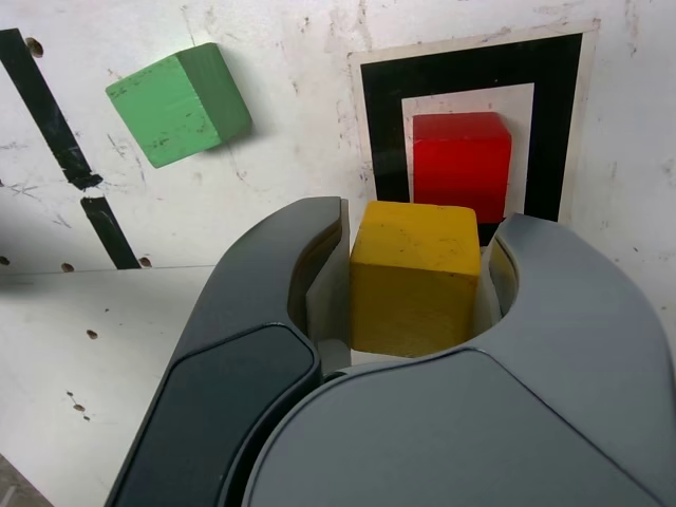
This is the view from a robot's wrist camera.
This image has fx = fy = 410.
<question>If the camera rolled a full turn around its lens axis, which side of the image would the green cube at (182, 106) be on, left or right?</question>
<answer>left</answer>
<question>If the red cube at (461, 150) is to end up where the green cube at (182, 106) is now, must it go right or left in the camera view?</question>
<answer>left</answer>
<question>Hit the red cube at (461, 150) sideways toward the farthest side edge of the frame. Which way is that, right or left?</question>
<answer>left</answer>
